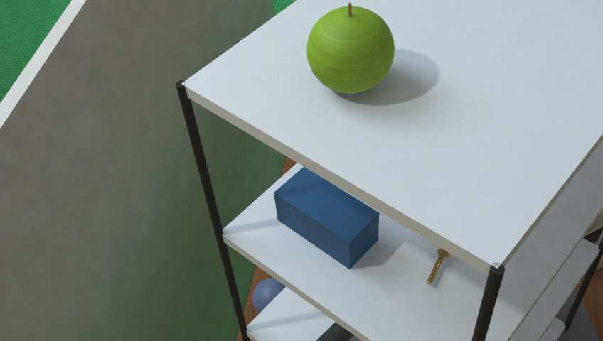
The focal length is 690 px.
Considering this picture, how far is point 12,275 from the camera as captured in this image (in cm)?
79.9

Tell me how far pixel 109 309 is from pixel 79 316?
98 mm

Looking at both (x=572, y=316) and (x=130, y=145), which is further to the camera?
(x=130, y=145)

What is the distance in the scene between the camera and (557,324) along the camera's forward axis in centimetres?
96.5

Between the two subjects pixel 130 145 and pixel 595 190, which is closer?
pixel 595 190

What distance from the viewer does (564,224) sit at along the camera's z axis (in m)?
0.63

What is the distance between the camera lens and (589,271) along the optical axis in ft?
2.83

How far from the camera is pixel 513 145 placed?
44.6cm

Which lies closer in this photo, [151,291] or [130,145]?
[130,145]

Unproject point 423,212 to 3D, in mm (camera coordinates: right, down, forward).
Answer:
(74, 26, 414)

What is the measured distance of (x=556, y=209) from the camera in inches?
25.16

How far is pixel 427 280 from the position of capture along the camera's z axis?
1.929ft

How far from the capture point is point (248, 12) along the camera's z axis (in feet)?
5.58

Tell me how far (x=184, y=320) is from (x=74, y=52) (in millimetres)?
724

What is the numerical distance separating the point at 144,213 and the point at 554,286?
26.73 inches

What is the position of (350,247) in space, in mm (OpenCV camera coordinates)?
(42, 66, 587)

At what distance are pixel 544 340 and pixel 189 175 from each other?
74.4cm
